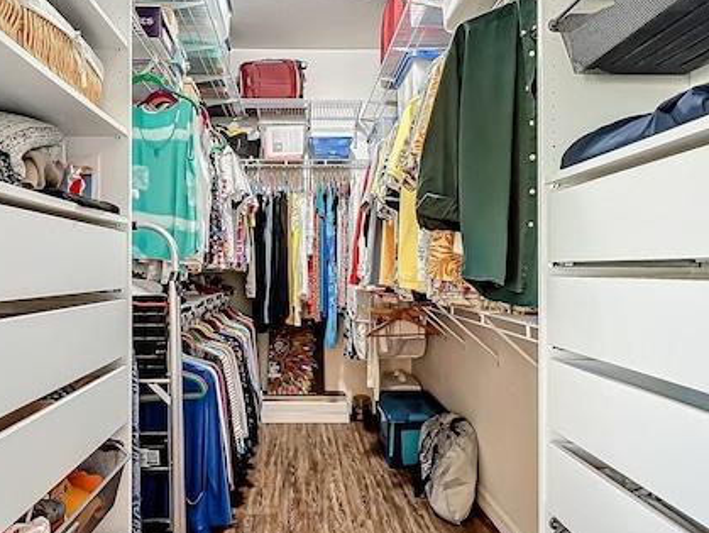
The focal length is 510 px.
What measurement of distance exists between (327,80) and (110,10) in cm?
269

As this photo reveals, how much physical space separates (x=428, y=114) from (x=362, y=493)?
6.45 ft

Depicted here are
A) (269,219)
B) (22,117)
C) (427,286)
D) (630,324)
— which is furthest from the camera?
(269,219)

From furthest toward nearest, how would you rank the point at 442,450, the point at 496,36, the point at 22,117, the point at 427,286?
the point at 442,450
the point at 427,286
the point at 496,36
the point at 22,117

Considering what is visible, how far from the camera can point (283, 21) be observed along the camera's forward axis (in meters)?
3.30

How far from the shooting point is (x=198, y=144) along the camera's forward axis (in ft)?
6.12

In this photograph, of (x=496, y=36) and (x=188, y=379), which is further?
(x=188, y=379)

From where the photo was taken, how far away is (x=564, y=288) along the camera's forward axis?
1.08 metres

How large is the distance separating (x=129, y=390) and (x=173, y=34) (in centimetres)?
146

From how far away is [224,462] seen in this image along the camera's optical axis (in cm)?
202

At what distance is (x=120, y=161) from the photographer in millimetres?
1303

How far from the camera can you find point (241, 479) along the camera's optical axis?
8.79ft

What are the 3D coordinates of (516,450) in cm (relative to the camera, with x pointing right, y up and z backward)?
(64, -74, -210)

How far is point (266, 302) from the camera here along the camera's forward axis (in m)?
3.53

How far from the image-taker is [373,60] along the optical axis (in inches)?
153

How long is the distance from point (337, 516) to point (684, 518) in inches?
70.8

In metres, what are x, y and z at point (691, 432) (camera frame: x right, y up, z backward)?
(0.45, -0.22, -0.73)

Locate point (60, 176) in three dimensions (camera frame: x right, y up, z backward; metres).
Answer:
(-0.69, 0.21, -1.13)

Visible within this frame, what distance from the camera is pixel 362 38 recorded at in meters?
3.64

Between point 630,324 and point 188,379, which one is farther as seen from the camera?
point 188,379

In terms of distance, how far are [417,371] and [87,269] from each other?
3.06m

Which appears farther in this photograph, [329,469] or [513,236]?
[329,469]

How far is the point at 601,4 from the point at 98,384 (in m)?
1.27
